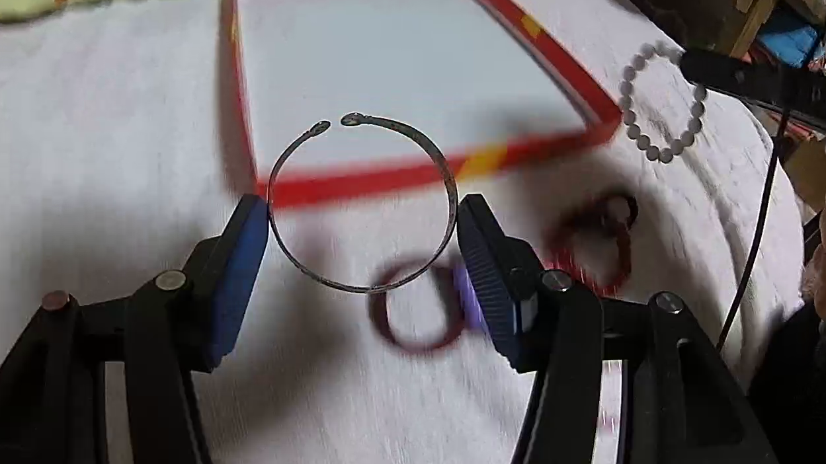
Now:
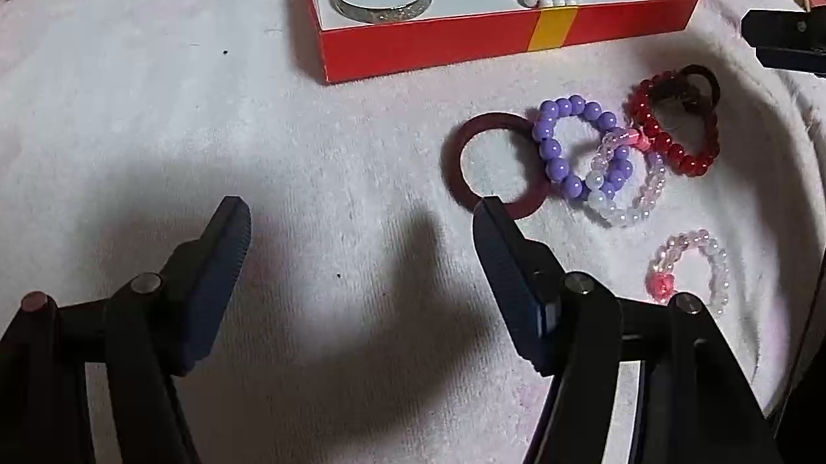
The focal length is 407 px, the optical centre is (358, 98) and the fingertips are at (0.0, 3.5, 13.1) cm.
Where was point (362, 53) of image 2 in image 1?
[293, 179]
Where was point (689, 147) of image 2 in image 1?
[602, 271]
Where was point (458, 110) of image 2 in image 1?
[383, 246]
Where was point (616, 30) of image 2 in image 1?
[541, 155]
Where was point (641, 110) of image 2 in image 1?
[560, 237]
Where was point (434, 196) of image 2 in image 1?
[361, 337]
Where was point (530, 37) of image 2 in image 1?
[460, 167]
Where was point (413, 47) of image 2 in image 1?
[344, 177]
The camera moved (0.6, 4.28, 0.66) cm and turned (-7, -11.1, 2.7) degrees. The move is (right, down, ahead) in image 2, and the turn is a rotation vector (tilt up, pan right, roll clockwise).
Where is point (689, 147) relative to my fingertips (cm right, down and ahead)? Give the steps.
Same point in image 1: (602, 271)
Lens distortion: too large to triangulate
Depth ≈ 16.0 cm
Right of the camera ≈ 17.4 cm
Down from the camera ≈ 2.6 cm
Offset = (right, down, depth) − fingertips = (17.4, 2.6, 16.0) − (0.0, 3.5, 13.1) = (17.4, -0.9, 2.9) cm
If I closed now, would that point be between the fingertips? no
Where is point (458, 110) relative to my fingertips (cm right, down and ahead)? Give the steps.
Same point in image 1: (383, 246)
Lens distortion: too large to triangulate
Depth ≈ 19.0 cm
Right of the camera = (x − centre x) × depth / focal length = (458 − 358) × 19.0 / 407 = 4.7 cm
Down from the camera = (y − centre y) × depth / focal length = (110 − 98) × 19.0 / 407 = 0.6 cm
Offset = (right, down, depth) − fingertips = (4.7, 0.6, 19.0) − (0.0, 3.5, 13.1) = (4.7, -2.9, 5.9) cm
If I closed now, would that point be between the fingertips? no
